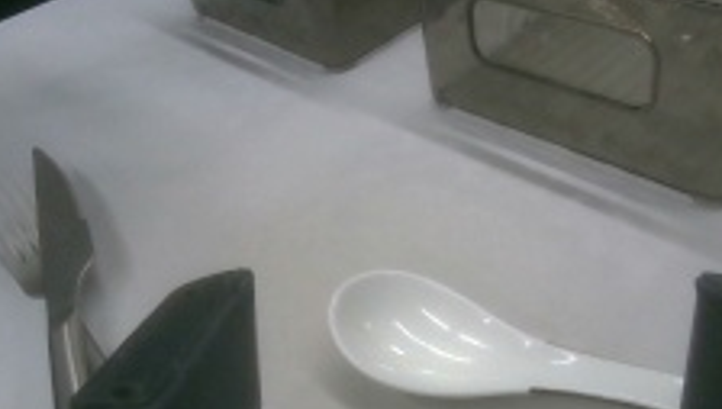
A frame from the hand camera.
> What depth does the camera see the spot at pixel (182, 30) at? A rough figure will do.
18 inches
> Which of the spot at pixel (140, 91) or the spot at pixel (27, 307) is the shorter distance from the camera?
the spot at pixel (27, 307)
> Camera-to-spot at pixel (375, 371) range? A rough figure will do.
8 inches
> Give the depth of the spot at pixel (533, 78) relative to the camera. A rough figure will do.
11 inches
